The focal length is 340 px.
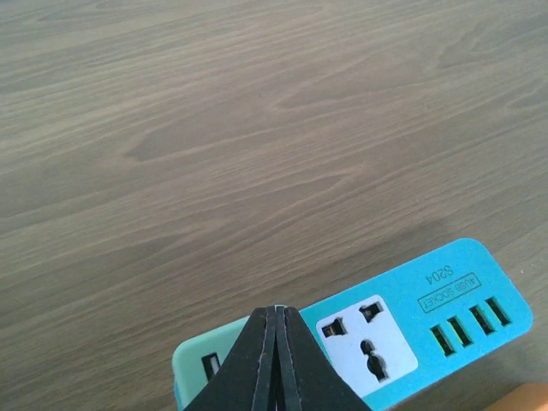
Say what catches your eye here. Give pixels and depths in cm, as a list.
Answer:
- brown wood-grain desk (214, 128): 23.2 cm
- teal power strip (445, 308): 15.1 cm
- flat blue plastic socket strip (428, 313): 14.9 cm

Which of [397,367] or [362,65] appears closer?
[397,367]

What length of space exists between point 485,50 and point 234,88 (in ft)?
0.70

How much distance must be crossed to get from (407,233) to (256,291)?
0.10 meters

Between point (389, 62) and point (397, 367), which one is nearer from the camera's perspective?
point (397, 367)

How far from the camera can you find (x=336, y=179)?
0.710ft

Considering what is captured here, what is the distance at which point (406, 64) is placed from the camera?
10.53 inches

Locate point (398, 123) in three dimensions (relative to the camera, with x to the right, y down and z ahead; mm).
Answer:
(90, -61, 239)

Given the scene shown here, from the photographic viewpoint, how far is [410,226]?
0.20m

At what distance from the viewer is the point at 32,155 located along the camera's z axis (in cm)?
21.9

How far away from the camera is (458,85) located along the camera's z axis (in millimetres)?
258

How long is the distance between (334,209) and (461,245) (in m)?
0.07

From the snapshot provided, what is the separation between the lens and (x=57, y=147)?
222 millimetres

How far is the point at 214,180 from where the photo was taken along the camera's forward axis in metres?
0.21

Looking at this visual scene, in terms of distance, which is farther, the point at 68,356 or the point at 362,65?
the point at 362,65

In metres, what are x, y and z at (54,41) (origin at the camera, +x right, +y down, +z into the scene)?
(-0.177, -0.136, 0.269)

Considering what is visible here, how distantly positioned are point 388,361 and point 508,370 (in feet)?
0.25

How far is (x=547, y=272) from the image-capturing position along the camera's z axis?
0.19 meters
